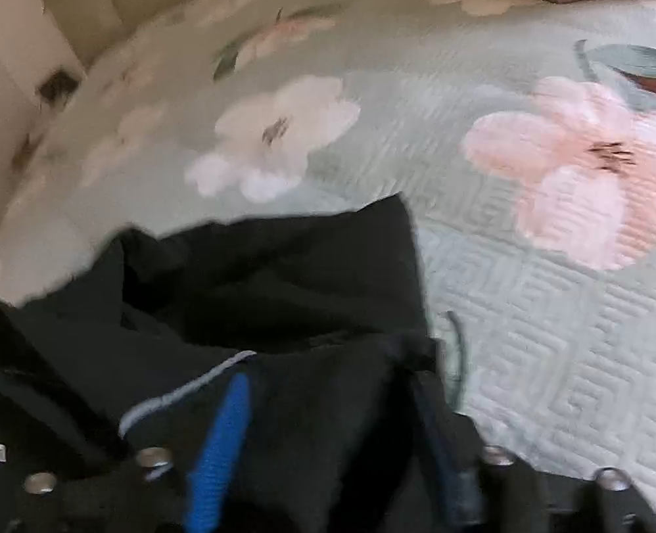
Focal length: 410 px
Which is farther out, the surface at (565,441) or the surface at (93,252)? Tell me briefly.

It would be the surface at (93,252).

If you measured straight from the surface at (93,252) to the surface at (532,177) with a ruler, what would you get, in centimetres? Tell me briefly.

Looks like 44.7 centimetres.

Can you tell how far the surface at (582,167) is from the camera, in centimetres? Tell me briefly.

It's roughly 23.9 centimetres from the lens.

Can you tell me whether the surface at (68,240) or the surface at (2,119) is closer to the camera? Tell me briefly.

The surface at (68,240) is nearer.

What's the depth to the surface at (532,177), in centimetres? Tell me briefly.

Close to 25.1 centimetres.

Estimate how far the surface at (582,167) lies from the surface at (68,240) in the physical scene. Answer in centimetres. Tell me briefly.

Best guess: 57.1 centimetres.

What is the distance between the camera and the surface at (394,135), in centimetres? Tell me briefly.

It's roughly 32.6 centimetres from the lens.

